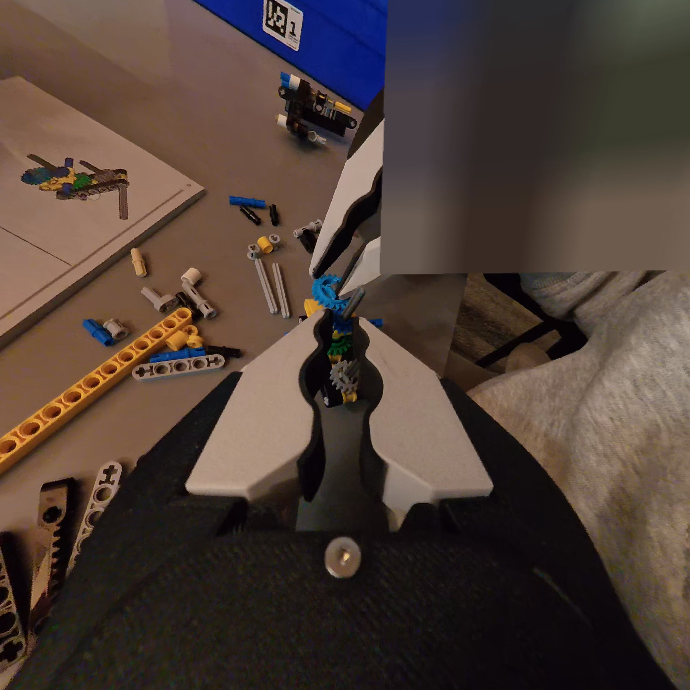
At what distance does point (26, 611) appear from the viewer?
0.101m

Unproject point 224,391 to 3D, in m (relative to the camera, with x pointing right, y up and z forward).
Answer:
(-0.035, -0.014, 0.089)

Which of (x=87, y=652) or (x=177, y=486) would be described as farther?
(x=177, y=486)

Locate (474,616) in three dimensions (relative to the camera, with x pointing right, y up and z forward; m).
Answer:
(0.018, -0.039, 0.043)

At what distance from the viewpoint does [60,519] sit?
0.359 feet

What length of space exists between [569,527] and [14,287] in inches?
8.56

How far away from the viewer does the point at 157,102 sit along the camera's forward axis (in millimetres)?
235

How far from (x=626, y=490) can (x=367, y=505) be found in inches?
4.42

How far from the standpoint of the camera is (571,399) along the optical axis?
0.588 ft

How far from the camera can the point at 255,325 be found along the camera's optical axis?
179 millimetres

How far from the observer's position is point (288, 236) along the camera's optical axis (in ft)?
0.720

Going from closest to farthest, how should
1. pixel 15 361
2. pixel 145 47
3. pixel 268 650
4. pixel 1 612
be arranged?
1. pixel 268 650
2. pixel 1 612
3. pixel 15 361
4. pixel 145 47

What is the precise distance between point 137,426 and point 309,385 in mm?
96

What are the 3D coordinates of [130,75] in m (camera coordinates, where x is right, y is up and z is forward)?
(-0.162, 0.203, 0.237)

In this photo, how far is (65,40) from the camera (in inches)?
9.06

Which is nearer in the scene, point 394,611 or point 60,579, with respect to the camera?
point 394,611

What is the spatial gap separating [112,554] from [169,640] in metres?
0.021

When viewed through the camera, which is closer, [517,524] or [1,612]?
[517,524]

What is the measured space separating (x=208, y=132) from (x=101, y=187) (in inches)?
3.92

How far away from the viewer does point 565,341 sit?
320 mm

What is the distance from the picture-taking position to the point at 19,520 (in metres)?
0.111

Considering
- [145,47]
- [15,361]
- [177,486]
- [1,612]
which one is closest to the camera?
[177,486]

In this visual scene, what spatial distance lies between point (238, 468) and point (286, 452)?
0.035 feet
